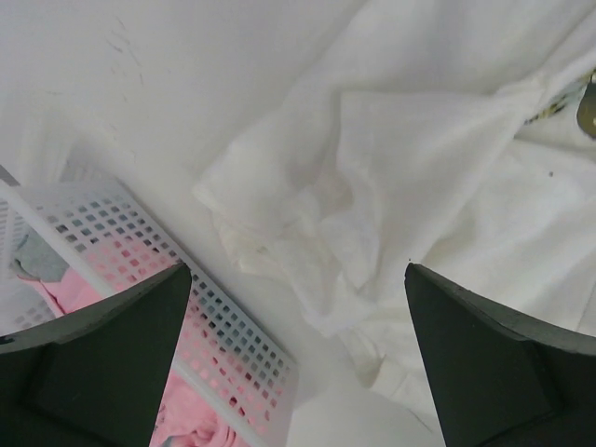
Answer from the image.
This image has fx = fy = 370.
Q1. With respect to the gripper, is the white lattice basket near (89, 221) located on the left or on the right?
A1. I'd say left.

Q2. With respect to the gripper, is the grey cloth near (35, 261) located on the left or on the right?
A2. I'd say left.

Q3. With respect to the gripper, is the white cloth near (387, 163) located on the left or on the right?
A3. I'd say right.

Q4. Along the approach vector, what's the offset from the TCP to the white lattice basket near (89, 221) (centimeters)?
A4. 11.5 centimeters or so.

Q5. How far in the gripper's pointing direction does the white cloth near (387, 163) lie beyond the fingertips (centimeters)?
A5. 9.2 centimeters.

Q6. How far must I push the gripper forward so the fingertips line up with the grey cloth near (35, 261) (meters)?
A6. Approximately 0.118 meters.

